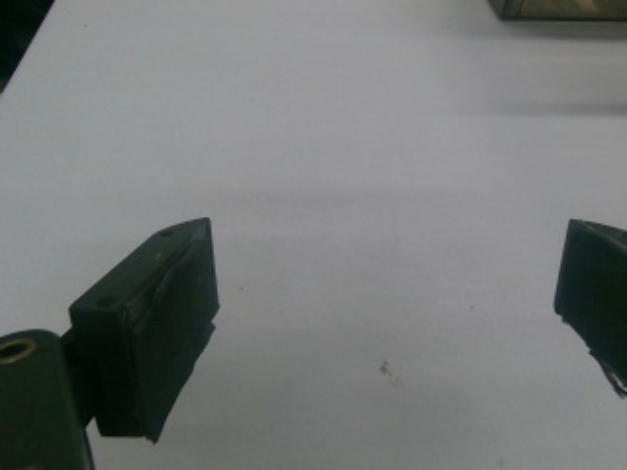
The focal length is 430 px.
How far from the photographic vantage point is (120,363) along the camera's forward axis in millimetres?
68

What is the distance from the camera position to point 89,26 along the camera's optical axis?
0.235m

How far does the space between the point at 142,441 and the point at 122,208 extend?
0.085 m

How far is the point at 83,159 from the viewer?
180 millimetres

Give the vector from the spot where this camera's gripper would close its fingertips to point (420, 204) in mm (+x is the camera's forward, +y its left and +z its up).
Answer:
(59, -26, 14)

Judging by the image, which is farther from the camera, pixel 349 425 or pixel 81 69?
pixel 81 69

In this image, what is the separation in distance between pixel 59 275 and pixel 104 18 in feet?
0.530

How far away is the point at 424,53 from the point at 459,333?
16.0 centimetres

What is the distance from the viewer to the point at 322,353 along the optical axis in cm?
13.5

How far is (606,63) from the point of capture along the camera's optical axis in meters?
0.229

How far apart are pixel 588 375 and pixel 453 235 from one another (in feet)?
0.212

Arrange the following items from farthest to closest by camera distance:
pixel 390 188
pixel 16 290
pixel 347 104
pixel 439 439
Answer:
pixel 347 104, pixel 390 188, pixel 16 290, pixel 439 439

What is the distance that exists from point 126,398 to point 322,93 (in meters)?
0.171

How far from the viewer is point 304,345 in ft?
0.448

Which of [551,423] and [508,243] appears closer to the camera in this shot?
[551,423]

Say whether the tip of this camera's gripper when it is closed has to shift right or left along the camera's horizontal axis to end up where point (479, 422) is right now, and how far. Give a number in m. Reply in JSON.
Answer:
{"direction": "right", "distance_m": 0.032}

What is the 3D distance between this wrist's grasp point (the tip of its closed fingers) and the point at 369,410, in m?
0.052

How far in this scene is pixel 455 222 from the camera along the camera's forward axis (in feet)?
0.540

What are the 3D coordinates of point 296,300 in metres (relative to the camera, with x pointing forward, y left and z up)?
(0.145, 0.005, -0.022)

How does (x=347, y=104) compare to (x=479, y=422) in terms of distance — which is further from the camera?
(x=347, y=104)

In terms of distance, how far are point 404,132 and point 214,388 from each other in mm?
134

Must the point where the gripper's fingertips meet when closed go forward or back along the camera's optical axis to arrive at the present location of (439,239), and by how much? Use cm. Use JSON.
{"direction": "forward", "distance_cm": 5.0}

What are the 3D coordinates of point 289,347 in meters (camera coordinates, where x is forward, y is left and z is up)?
(0.136, 0.007, -0.036)

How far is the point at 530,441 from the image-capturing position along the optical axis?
4.71 inches

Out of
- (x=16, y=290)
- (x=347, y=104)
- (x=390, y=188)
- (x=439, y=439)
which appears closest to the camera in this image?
(x=439, y=439)

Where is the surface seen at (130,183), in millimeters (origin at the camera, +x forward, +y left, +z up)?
(174, 72, 21)

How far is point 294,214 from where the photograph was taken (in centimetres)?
16.6
